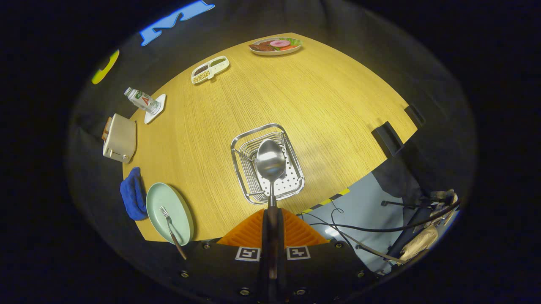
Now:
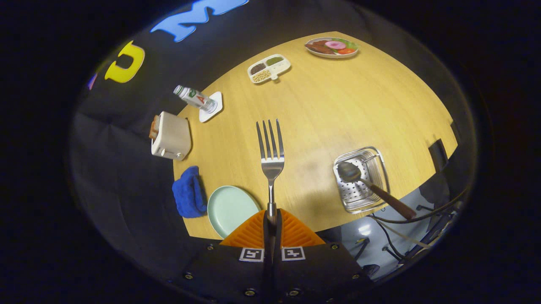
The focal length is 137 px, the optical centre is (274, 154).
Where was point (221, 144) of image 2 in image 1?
[158, 144]
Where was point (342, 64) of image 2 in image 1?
[280, 60]
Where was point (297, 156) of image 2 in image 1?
[218, 151]
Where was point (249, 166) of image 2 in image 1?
[181, 165]
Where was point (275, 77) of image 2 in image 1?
[211, 77]
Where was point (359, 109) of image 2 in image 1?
[286, 99]
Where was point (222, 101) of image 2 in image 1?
[164, 103]
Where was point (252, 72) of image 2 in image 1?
[195, 74]
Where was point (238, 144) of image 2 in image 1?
[170, 143]
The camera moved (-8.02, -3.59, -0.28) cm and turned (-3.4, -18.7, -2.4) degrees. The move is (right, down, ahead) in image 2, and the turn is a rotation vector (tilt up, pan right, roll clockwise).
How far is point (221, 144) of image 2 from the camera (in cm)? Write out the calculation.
Same point in image 1: (158, 144)
Lens distortion: too large to triangulate
Depth by eye ~ 42.9 cm
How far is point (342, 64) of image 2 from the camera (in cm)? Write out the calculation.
Same point in image 1: (280, 60)
Lens distortion: too large to triangulate
Depth by eye ~ 30.3 cm
